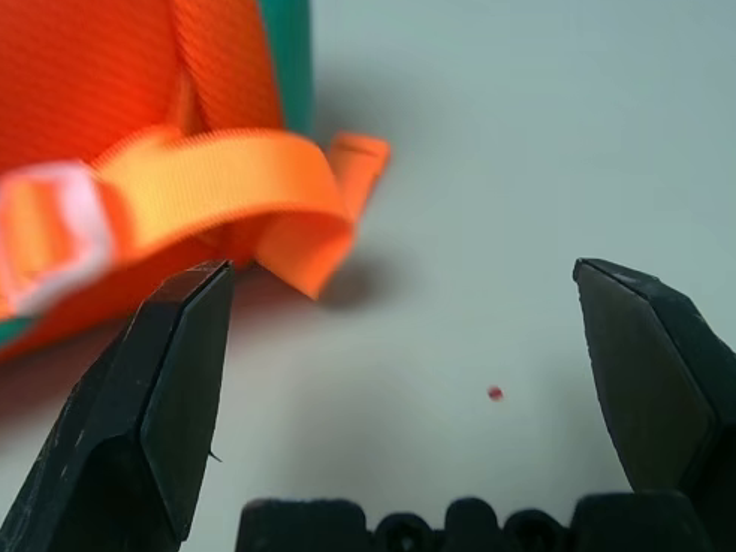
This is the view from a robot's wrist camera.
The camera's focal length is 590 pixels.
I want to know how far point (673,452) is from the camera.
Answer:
0.087 m.
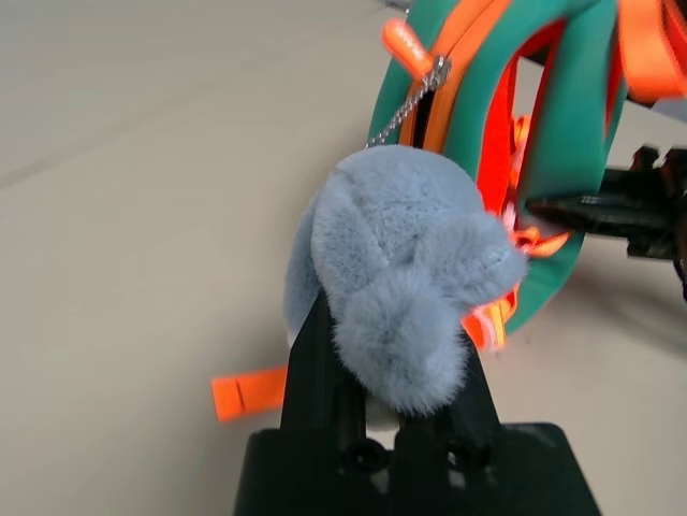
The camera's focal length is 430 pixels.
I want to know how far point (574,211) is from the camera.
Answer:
0.259 m.
